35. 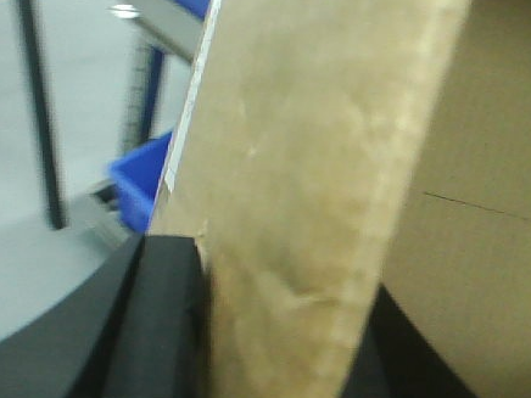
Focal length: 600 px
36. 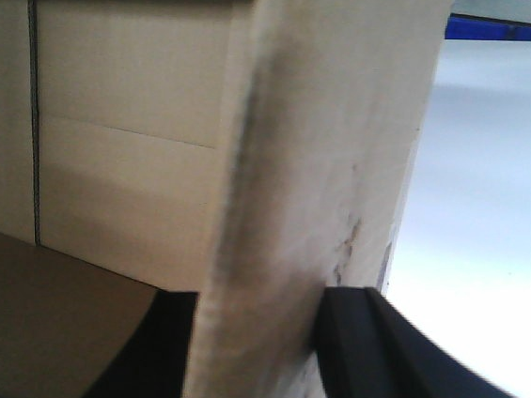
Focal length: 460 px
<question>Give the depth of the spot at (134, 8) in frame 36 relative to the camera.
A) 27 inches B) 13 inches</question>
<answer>B</answer>
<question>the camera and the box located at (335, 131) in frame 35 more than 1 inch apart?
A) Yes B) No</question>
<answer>A</answer>
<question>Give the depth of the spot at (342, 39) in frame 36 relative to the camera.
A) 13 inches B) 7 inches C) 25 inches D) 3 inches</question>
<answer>D</answer>
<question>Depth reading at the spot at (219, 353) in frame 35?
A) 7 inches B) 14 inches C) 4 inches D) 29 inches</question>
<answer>C</answer>
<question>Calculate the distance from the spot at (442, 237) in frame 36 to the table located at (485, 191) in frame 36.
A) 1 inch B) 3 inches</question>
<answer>B</answer>
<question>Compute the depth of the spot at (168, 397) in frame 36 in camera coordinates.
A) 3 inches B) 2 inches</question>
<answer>A</answer>
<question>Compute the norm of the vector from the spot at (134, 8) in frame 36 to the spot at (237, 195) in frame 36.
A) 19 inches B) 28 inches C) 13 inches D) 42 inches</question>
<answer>C</answer>
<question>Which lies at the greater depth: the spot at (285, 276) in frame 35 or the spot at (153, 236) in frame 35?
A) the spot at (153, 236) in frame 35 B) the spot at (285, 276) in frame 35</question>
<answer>A</answer>
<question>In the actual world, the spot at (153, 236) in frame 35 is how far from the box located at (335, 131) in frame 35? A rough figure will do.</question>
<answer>2 inches</answer>
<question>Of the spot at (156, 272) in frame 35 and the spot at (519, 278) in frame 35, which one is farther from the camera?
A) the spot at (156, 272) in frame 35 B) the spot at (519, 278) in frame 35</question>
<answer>B</answer>
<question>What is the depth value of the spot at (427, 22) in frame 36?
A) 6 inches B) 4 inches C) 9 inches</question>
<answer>A</answer>
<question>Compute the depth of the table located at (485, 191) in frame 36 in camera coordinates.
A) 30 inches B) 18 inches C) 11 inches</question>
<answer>B</answer>
